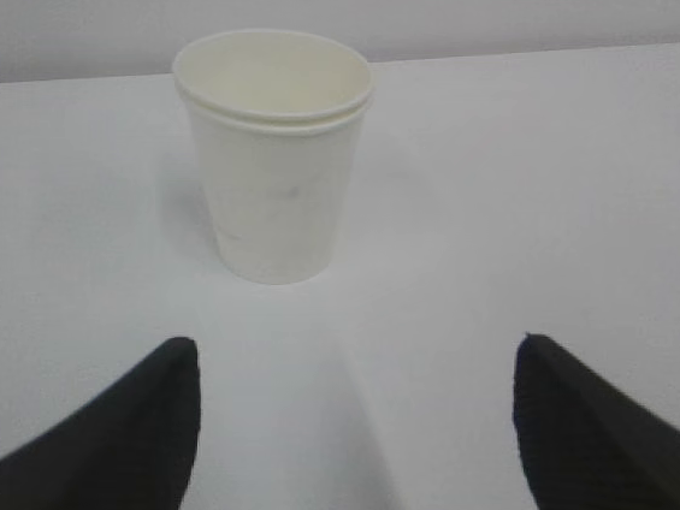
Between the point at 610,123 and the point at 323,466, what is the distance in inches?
12.39

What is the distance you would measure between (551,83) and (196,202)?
0.29 metres

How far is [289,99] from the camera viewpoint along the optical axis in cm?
25.4

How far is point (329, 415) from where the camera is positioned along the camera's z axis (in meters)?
0.21

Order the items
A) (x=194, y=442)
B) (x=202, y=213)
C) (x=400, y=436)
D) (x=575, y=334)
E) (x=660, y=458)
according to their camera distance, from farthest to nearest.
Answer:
(x=202, y=213)
(x=575, y=334)
(x=400, y=436)
(x=194, y=442)
(x=660, y=458)

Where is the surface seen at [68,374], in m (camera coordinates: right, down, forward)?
(-0.097, 0.042, 0.217)

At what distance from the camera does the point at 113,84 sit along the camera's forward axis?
383 millimetres

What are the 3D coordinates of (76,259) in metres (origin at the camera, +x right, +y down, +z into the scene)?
(-0.115, 0.002, 0.262)

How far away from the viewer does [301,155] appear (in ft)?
0.68

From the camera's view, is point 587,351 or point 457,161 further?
point 457,161

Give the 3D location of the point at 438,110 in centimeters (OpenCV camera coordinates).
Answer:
(6.6, -9.8, 39.3)

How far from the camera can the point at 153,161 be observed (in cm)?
32.1

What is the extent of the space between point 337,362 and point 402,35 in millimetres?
317

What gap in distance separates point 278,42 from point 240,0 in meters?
0.18

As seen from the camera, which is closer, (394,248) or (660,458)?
(660,458)

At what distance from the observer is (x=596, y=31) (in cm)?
50.8

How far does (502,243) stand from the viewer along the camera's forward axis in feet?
0.95

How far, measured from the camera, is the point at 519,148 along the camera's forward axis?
36.1cm

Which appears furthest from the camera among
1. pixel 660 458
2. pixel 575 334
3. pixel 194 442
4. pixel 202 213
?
pixel 202 213

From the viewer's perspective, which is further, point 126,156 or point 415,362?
point 126,156

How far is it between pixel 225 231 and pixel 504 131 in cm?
21.3

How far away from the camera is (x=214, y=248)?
0.899 ft

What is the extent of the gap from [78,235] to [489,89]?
292mm
